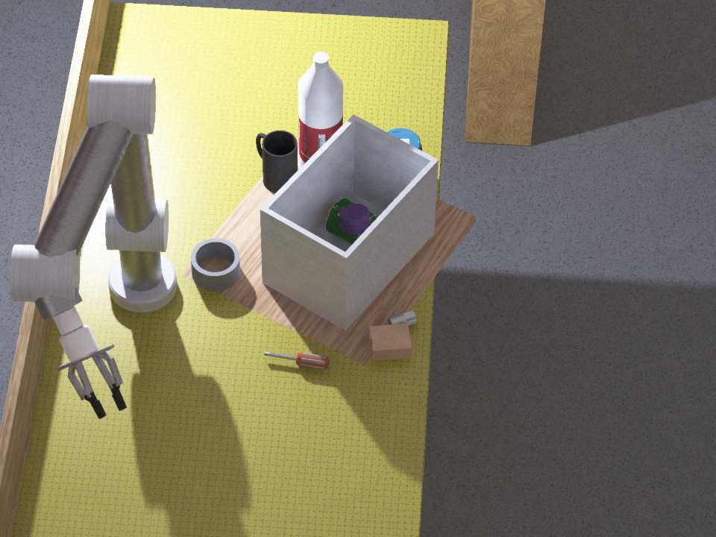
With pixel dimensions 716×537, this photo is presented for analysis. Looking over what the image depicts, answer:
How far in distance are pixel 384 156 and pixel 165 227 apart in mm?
469

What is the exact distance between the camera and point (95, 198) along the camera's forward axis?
410.0cm

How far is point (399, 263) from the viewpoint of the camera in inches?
181.40

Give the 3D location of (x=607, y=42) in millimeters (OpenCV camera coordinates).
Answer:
(658, -597, 6248)

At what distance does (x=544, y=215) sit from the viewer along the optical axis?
5.870m

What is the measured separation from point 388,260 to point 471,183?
4.646 feet

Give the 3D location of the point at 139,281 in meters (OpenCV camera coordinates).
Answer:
(-0.417, 0.025, 4.521)

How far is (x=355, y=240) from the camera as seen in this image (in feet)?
15.142

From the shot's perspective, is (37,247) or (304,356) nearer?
(37,247)

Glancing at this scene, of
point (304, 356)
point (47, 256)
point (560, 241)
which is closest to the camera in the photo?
point (47, 256)

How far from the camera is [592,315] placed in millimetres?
5674

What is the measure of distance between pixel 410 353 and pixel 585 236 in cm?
143.7

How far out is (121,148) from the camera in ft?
13.473

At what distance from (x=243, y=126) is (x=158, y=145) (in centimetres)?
18.0

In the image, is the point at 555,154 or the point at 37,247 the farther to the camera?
the point at 555,154

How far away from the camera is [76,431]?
172.46 inches

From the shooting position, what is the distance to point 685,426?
5472 mm
